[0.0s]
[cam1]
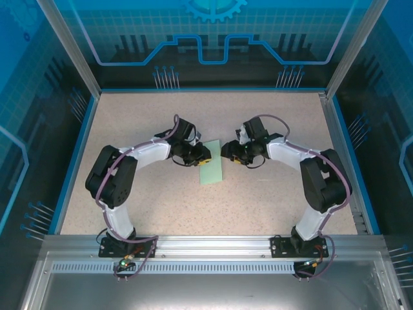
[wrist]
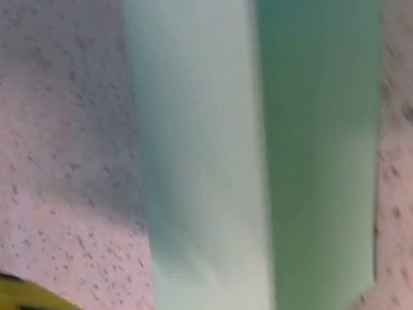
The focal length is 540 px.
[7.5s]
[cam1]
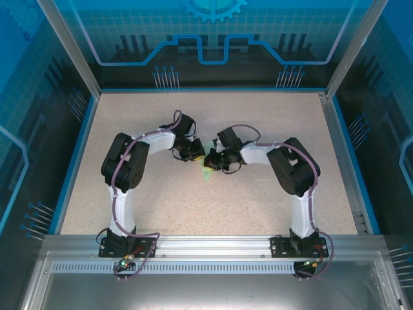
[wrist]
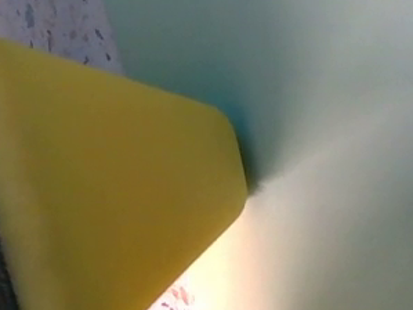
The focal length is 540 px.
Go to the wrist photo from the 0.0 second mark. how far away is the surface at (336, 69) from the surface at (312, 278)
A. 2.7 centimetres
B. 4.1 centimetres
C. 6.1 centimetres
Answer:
C.
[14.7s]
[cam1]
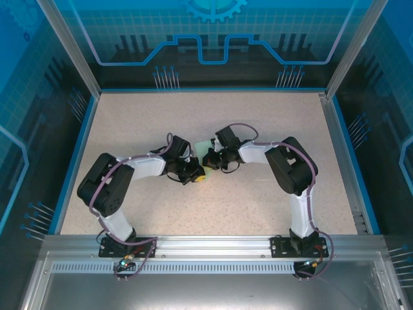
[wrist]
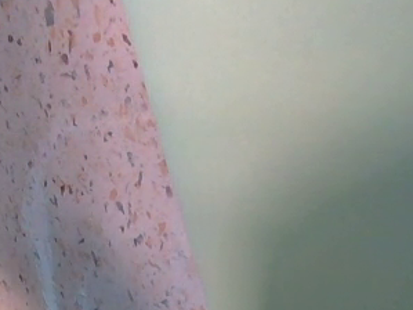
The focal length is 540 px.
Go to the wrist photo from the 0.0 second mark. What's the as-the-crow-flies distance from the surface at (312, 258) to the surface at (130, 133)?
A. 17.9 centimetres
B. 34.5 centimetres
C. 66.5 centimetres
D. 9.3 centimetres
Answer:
D.
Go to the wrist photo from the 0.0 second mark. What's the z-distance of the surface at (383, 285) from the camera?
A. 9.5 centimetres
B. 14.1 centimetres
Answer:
B.
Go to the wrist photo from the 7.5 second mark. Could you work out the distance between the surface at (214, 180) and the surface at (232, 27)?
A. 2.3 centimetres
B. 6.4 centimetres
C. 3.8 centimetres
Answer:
A.
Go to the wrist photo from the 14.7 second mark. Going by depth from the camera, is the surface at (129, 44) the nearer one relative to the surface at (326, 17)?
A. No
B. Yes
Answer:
A.
